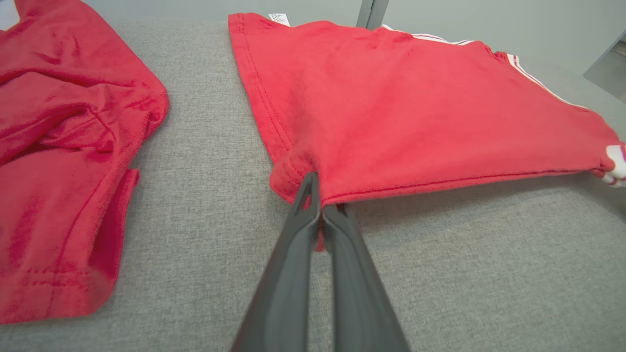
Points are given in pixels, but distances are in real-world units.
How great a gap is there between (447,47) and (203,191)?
1.292ft

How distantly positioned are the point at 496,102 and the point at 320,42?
205 mm

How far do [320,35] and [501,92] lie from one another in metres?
0.23

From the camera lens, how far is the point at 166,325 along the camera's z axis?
10.1 centimetres

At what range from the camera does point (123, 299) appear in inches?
4.03

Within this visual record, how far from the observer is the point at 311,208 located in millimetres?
81

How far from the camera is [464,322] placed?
0.406ft

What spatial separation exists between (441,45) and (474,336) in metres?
0.38

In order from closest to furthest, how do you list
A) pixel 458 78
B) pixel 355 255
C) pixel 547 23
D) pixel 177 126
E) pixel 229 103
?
pixel 355 255, pixel 177 126, pixel 229 103, pixel 458 78, pixel 547 23

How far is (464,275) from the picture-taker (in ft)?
0.45

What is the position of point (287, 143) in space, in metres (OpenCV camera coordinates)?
(-0.017, -0.018, 0.164)

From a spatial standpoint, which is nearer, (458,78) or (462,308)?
(462,308)

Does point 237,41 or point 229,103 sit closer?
point 229,103

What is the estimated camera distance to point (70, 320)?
0.09 m

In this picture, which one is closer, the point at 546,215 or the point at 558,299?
the point at 558,299

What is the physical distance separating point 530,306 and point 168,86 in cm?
29.2

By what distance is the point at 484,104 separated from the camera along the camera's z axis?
24.3cm

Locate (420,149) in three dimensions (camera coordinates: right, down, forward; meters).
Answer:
(0.076, -0.014, 0.167)

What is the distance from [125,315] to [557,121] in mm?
410

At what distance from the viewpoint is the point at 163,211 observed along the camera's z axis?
0.13 metres

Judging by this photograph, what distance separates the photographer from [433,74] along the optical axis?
10.57 inches

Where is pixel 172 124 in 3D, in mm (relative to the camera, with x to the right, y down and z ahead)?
(-98, -31, 165)

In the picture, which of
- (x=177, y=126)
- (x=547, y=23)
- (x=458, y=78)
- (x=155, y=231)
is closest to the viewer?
(x=155, y=231)
